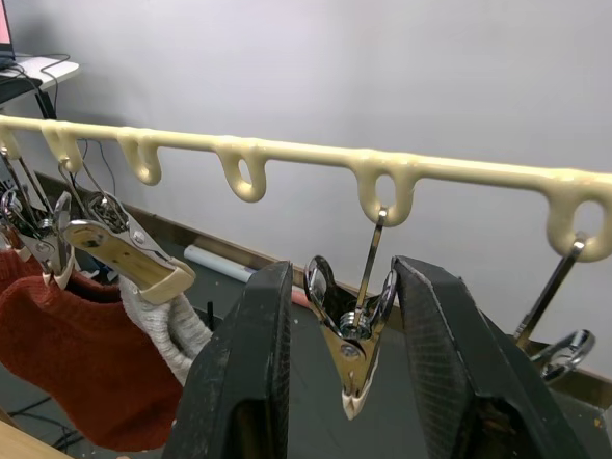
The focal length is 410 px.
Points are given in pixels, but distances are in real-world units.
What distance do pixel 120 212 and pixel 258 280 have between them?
0.424ft

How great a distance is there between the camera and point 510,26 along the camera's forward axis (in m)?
0.617

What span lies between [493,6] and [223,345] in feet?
2.337

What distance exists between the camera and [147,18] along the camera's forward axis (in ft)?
2.798

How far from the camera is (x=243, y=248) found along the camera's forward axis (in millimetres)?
1169

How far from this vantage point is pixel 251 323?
7.3 cm

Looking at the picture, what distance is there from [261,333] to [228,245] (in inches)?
44.88

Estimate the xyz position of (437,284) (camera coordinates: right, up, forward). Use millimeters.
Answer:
(26, -11, 80)

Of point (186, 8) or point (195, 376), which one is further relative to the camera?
point (186, 8)

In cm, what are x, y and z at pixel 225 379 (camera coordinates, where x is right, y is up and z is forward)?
(-1.2, -2.3, 6.4)

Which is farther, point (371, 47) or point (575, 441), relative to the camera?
point (371, 47)

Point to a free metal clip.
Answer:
(353, 332)

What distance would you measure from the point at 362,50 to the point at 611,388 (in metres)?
0.907

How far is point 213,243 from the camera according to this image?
121.0 centimetres

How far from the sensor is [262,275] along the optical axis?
0.288 ft

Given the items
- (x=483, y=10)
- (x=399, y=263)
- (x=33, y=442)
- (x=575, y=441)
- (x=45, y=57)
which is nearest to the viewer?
(x=575, y=441)

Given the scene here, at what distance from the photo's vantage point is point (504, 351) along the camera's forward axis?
6.6cm

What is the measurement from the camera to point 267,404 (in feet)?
0.198
